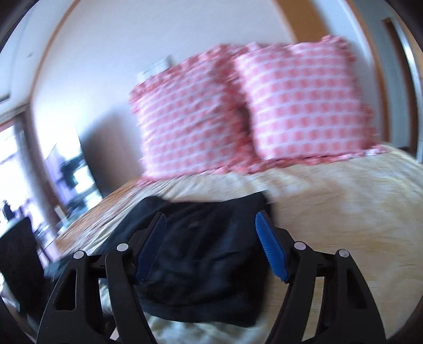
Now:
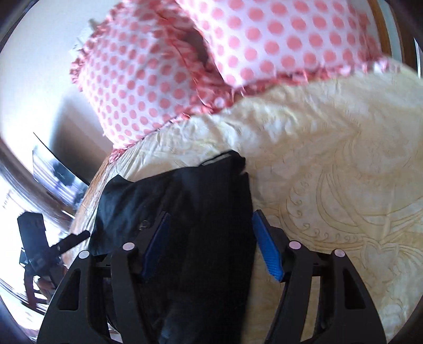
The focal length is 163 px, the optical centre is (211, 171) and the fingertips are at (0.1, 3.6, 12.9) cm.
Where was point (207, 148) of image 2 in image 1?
[240, 194]
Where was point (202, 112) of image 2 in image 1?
[238, 171]
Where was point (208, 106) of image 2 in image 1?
[244, 168]
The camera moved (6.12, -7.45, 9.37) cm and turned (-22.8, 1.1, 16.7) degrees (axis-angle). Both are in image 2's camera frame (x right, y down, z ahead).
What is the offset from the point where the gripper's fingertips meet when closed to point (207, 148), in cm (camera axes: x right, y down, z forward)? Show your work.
In image 1: (240, 194)
Lens distortion: small
Corrected for the turn = (240, 194) rotated by (22.8, -1.1, -16.7) degrees = (234, 120)
Parallax in y = 120 − 148 = -28 px
Pixels from centre = 120 − 171 = -51 px
Depth = (focal length × move down − pixels from centre × move ahead) ÷ parallax = (163 × (-7.45) − (-51) × 9.37) ÷ (-28) = (-1214.35 − (-477.87)) ÷ (-28) = -736.48 ÷ (-28) = 26.3 cm
Right of the camera = (x − centre x) × depth ÷ focal length = (207 − 211) × 26.3 ÷ 163 = -0.6 cm
Down from the camera = (y − centre y) × depth ÷ focal length = (148 − 171) × 26.3 ÷ 163 = -3.7 cm
Offset = (right, down, depth) − fingertips = (-0.6, -3.7, 26.3) − (0.1, 3.6, 12.9) = (-0.7, -7.3, 13.4) cm
Between the fingers? no
